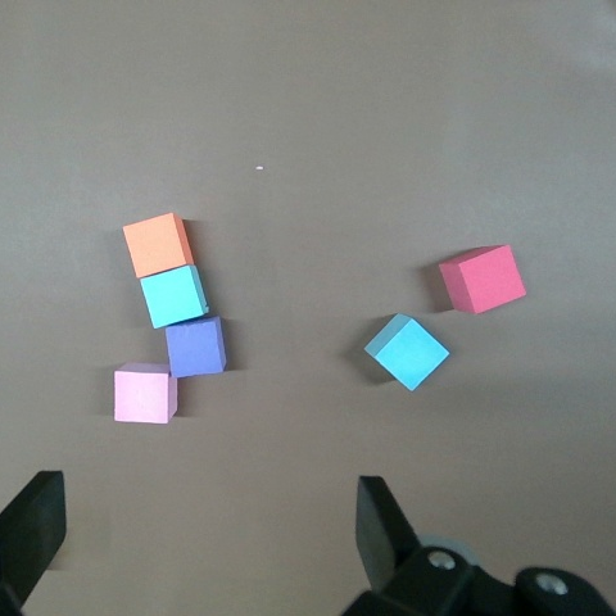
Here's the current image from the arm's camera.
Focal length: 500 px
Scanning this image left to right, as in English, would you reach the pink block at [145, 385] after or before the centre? Before
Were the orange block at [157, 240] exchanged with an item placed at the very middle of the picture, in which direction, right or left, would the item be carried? Left
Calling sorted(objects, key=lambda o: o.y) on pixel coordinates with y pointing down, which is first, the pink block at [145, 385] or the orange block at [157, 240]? The orange block
